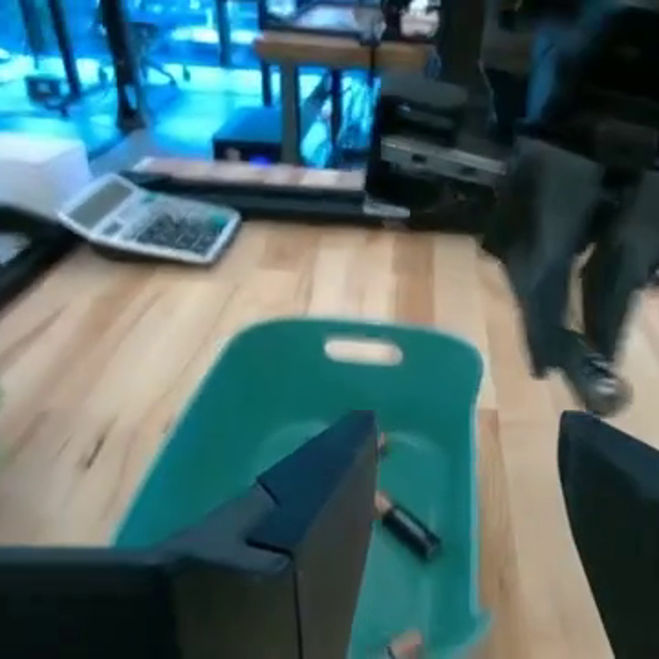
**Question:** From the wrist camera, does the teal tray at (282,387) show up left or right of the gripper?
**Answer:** Left.

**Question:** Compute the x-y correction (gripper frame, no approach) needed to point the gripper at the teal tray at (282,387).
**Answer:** 94 millimeters left, 101 millimeters down.

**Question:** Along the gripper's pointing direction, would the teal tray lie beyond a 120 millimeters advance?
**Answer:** Yes.

